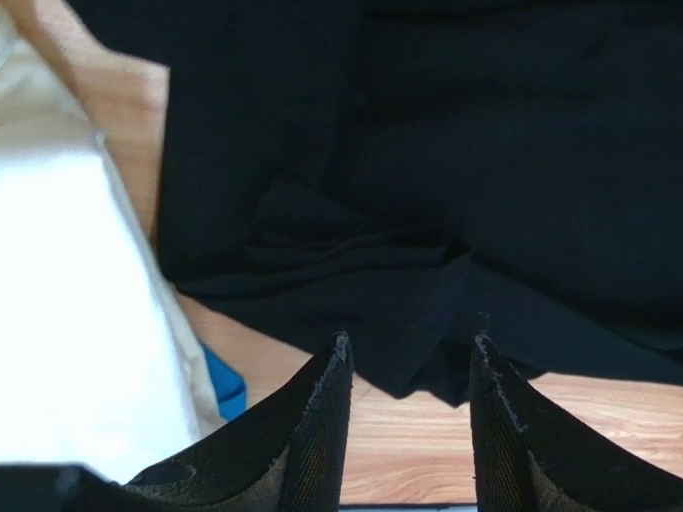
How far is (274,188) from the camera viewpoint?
292 mm

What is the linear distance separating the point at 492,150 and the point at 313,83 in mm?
106

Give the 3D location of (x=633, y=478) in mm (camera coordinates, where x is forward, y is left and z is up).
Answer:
(69, -33, -25)

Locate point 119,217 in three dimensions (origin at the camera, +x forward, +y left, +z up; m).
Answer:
(0.249, 0.081, 0.014)

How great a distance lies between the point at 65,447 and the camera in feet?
0.969

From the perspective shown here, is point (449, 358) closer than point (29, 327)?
No

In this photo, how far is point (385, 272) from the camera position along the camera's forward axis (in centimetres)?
31.8

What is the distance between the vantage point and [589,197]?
336 millimetres

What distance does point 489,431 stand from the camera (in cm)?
9.4

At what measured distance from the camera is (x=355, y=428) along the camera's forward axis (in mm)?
403

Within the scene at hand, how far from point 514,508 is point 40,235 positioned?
214 millimetres

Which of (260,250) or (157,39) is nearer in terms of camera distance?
(157,39)

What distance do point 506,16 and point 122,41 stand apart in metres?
0.158

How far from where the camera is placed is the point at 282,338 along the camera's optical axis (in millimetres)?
343

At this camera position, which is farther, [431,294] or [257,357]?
[257,357]

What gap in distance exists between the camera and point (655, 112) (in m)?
0.310

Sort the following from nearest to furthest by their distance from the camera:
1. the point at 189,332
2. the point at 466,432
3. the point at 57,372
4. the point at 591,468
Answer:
1. the point at 591,468
2. the point at 57,372
3. the point at 189,332
4. the point at 466,432

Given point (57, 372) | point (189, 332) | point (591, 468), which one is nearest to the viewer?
point (591, 468)

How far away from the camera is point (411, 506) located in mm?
456

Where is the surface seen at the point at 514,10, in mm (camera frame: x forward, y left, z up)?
(277, -76, 107)

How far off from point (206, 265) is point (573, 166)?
0.622 ft

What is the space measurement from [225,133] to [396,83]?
0.078m

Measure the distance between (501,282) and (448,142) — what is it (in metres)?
0.085
